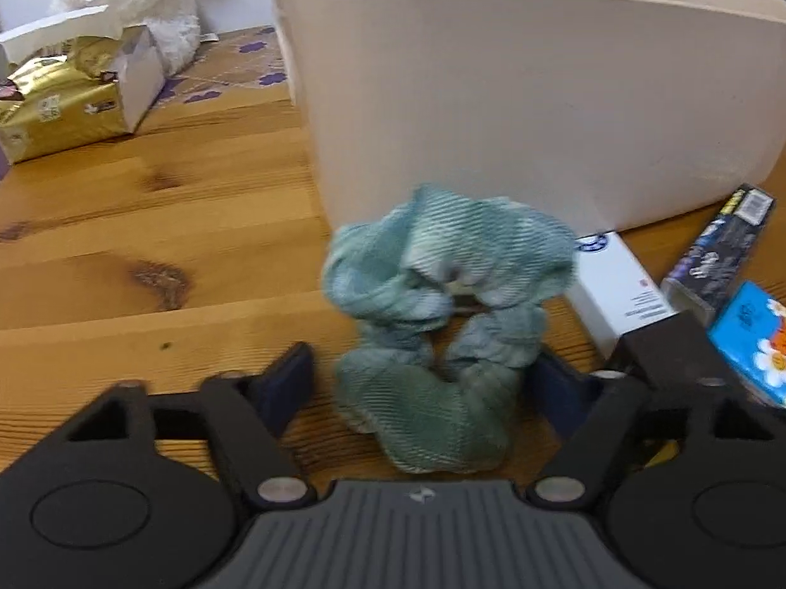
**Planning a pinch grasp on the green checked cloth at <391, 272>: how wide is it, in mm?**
Somewhere near 64 millimeters.

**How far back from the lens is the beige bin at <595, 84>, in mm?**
139 millimeters, roughly.

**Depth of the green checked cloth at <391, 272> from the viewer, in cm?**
The green checked cloth at <391, 272> sits about 12.7 centimeters away.

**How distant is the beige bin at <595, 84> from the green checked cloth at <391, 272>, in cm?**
Roughly 8.8 centimeters.

